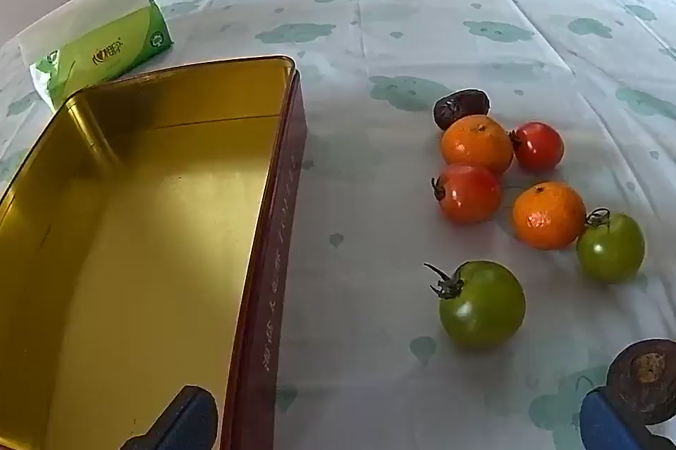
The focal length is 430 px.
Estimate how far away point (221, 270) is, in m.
0.210
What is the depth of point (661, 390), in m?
0.155
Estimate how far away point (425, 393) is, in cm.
18.0
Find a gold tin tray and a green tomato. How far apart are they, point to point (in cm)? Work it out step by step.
Gold tin tray: at (128, 267), depth ~ 20.9 cm
Green tomato: at (481, 296), depth ~ 17.2 cm
Gap in the image plane ~ 18.4 cm
Depth gap = 20.9 - 17.2 = 3.7 cm
Total distance = sqrt(gap in the image plane**2 + depth gap**2) = sqrt(18.4**2 + 3.7**2) = 18.8 cm
